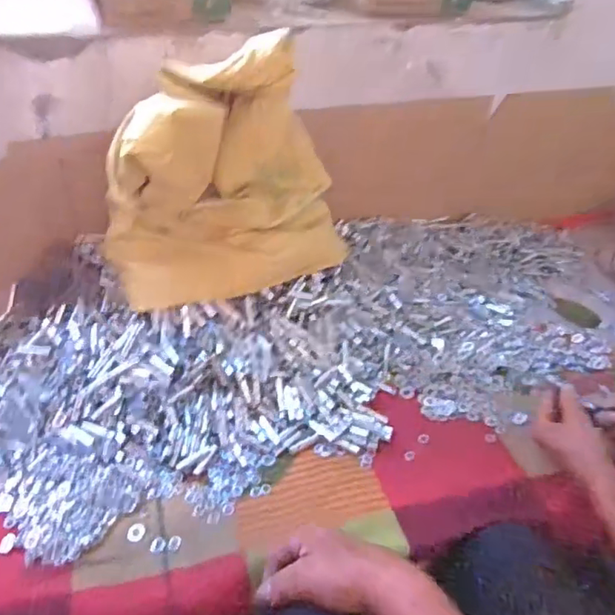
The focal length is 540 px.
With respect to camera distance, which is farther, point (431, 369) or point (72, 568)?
point (431, 369)

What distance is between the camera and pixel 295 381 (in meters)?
0.740

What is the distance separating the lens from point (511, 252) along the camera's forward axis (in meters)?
1.074

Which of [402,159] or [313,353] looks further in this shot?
[402,159]

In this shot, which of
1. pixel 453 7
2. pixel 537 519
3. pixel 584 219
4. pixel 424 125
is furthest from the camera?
pixel 584 219

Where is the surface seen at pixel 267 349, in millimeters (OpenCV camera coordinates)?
(-57, 54, 738)

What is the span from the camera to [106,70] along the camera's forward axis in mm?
662

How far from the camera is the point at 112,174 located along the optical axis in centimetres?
66.4

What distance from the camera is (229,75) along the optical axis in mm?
585

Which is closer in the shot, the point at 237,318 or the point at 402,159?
the point at 237,318

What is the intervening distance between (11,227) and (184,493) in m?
0.528

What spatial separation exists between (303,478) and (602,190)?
0.964 meters

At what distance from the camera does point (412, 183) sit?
3.681 feet

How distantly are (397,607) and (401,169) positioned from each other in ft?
2.651

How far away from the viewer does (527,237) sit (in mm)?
1109

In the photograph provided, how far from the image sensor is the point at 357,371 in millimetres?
789

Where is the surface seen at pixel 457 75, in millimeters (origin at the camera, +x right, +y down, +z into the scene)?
(251, -396, 935)

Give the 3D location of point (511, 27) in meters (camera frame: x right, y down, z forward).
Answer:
(0.314, -0.439, 0.865)

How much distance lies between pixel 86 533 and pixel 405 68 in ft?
2.742

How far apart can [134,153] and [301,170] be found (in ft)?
0.872

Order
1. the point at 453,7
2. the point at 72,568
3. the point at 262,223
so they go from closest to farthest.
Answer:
the point at 72,568 < the point at 262,223 < the point at 453,7

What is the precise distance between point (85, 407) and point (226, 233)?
299 mm

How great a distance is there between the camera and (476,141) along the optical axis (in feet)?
3.392
